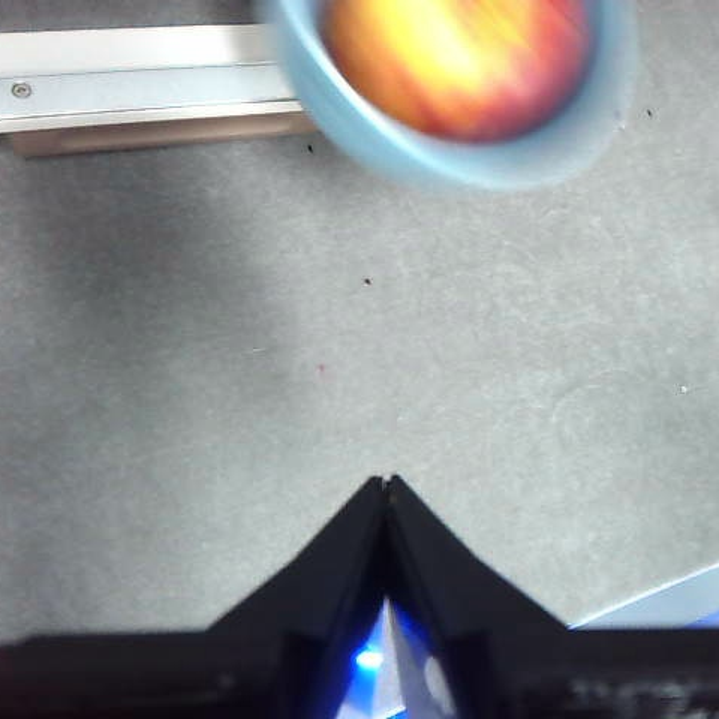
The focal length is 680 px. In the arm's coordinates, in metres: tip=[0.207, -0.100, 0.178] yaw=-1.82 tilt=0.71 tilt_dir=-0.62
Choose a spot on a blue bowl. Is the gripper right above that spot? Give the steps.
Blue bowl: at (554, 150)
Going straight down, the gripper lands at: (268, 537)
Error right in the picture ≈ 0.088 m
Error up in the picture ≈ 0.137 m
Picture right, in the arm's axes = (cos(yaw), sin(yaw)) = (cos(-1.82), sin(-1.82)) = (-0.247, -0.969)
Picture up, in the arm's axes = (-sin(yaw), cos(yaw)) = (0.969, -0.247)
Move = error right × picture right + error up × picture up = 0.088 × (-0.247, -0.969) + 0.137 × (0.969, -0.247) = (0.111, -0.119) m
New position = tip + move = (0.207, -0.100) + (0.111, -0.119) = (0.318, -0.219) m
Distance to move = √(0.111² + (-0.119)²) = 0.163 m
Lined up (within 0.02 m)? 0.163 ≥ 0.02, so no
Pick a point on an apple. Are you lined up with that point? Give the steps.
Apple: at (471, 71)
Going straight down, the gripper lands at: (268, 537)
Error right in the picture ≈ 0.049 m
Error up in the picture ≈ 0.153 m
Picture right, in the arm's axes = (cos(yaw), sin(yaw)) = (cos(-1.82), sin(-1.82)) = (-0.247, -0.969)
Picture up, in the arm's axes = (-sin(yaw), cos(yaw)) = (0.969, -0.247)
Move = error right × picture right + error up × picture up = 0.049 × (-0.247, -0.969) + 0.153 × (0.969, -0.247) = (0.136, -0.085) m
New position = tip + move = (0.207, -0.100) + (0.136, -0.085) = (0.343, -0.185) m
Distance to move = √(0.136² + (-0.085)²) = 0.160 m
Lined up (within 0.02 m)? 0.160 ≥ 0.02, so no
